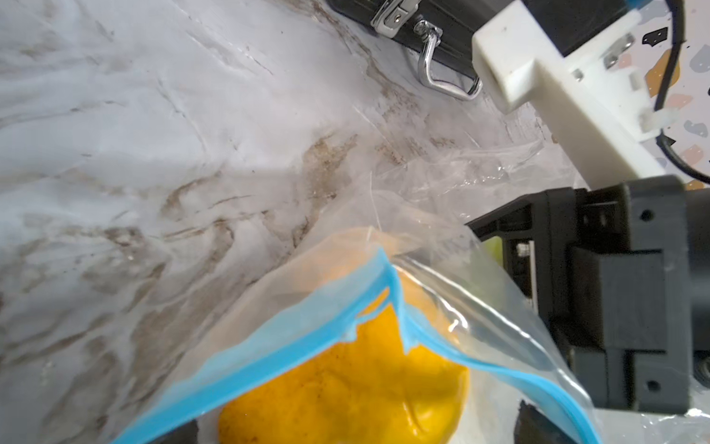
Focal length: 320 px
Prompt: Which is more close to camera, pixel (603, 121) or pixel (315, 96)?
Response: Pixel (603, 121)

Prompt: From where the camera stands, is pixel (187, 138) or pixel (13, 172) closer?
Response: Pixel (13, 172)

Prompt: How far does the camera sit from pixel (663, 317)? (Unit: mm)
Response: 86 millimeters

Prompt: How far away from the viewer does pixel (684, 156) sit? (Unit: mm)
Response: 472 millimeters

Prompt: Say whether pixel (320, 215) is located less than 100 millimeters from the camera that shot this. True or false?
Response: False

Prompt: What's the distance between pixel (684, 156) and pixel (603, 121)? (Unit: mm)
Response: 532 millimeters

